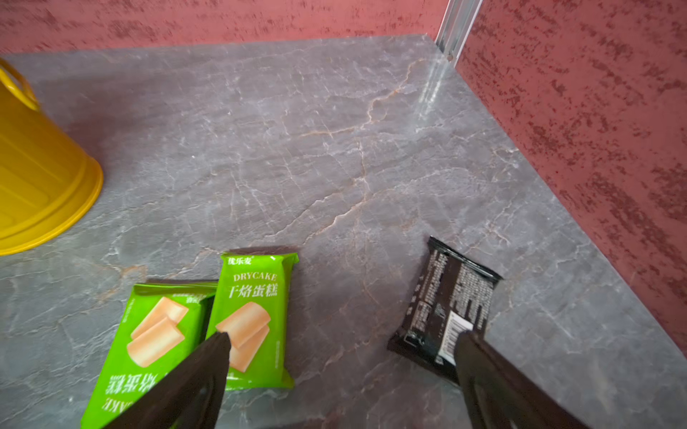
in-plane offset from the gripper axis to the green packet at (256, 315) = Left by 49mm, then down by 27mm.
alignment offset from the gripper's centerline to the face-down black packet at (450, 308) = Right by 69mm, then down by 32mm.
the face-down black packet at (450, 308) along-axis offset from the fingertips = 48mm.
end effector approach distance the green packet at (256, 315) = 38mm.
